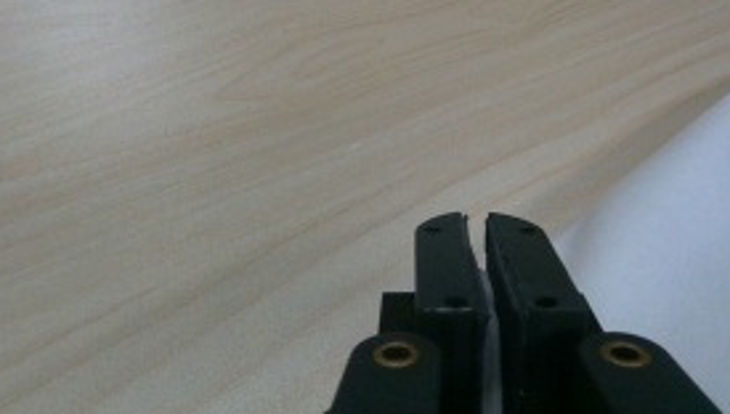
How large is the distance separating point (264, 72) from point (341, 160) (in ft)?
0.147

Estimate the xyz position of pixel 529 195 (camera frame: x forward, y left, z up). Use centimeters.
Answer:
(17.9, -5.3, 0.4)

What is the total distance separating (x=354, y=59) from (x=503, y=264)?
0.133 meters

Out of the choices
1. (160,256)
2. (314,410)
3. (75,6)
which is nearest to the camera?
(314,410)

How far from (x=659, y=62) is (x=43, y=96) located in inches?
8.59

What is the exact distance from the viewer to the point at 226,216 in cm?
17.0

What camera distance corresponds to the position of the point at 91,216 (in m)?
0.168

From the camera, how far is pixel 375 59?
0.207m

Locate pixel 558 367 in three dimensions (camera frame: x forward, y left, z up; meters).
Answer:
(0.075, -0.026, -0.022)

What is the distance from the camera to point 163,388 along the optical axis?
0.144 metres

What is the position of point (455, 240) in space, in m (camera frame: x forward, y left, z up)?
(0.102, -0.016, -0.006)

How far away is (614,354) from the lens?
0.070m

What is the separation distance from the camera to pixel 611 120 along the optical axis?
199 mm

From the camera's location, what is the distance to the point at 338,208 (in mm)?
173

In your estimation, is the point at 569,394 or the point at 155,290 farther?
the point at 155,290

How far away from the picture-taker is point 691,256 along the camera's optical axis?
0.508ft

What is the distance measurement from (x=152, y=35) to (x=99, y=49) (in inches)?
0.68

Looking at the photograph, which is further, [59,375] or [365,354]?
[59,375]

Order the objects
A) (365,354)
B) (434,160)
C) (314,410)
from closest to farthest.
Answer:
(365,354), (314,410), (434,160)

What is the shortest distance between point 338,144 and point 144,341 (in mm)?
80

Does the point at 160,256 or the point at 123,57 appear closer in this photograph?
the point at 160,256

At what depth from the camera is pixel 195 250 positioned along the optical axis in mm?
164

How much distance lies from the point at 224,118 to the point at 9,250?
69 millimetres
